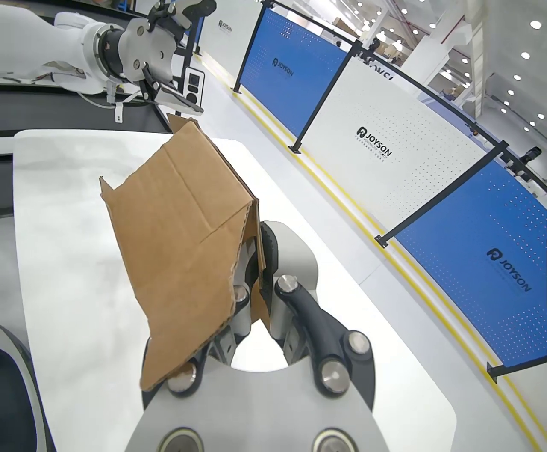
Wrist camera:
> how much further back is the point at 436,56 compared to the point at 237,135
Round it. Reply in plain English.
The point at 436,56 is farther by 0.9 m.
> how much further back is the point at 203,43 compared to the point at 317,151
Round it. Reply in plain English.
The point at 203,43 is farther by 0.7 m.
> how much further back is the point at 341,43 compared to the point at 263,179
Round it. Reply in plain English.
The point at 341,43 is farther by 1.2 m.
